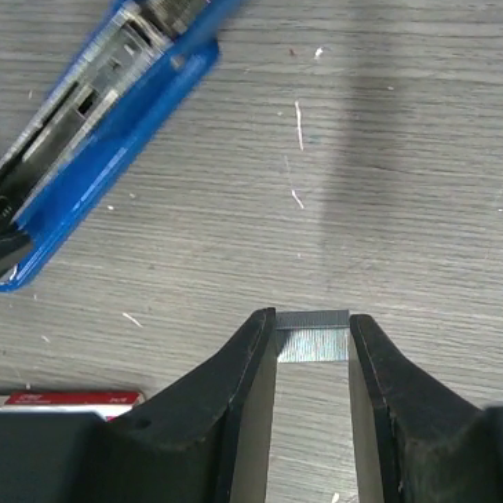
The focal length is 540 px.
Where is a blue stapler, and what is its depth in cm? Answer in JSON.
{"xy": [152, 48], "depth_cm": 17.1}
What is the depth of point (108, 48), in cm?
16.9
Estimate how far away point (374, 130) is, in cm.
18.5
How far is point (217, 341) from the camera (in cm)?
23.2
